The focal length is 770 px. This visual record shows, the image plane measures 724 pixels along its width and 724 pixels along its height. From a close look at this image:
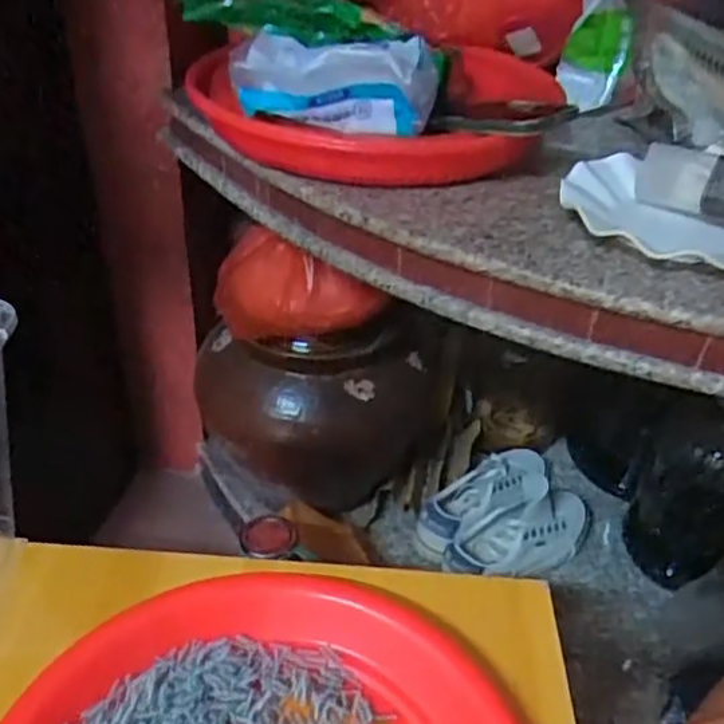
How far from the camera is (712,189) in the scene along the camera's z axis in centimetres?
59.3

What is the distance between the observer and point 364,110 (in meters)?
0.619

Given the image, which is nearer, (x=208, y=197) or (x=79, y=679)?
(x=79, y=679)

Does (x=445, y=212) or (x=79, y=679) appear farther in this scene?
(x=445, y=212)

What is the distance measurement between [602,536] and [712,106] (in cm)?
57.5

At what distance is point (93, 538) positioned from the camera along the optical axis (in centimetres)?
114.1

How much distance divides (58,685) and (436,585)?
198mm

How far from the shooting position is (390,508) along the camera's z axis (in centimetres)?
100.0

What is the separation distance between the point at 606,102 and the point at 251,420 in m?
0.528

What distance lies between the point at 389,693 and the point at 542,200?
0.428 m

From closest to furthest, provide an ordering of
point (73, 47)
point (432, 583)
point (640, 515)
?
point (432, 583)
point (73, 47)
point (640, 515)

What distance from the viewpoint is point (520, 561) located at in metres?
0.922

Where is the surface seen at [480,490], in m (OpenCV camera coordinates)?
(0.155, 0.168, 1.005)

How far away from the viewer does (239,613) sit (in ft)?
1.285

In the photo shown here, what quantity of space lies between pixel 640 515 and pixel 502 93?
0.579 meters

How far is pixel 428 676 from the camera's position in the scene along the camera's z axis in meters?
0.363

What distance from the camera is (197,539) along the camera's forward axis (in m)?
1.098

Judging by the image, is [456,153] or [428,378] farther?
[428,378]

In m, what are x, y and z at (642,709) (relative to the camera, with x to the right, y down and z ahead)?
(0.302, 0.374, 0.826)

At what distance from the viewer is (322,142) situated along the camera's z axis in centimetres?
59.3

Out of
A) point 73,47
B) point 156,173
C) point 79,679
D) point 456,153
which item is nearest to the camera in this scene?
point 79,679

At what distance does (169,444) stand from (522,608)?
779 mm

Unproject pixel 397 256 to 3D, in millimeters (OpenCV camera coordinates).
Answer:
(28, -83, 602)
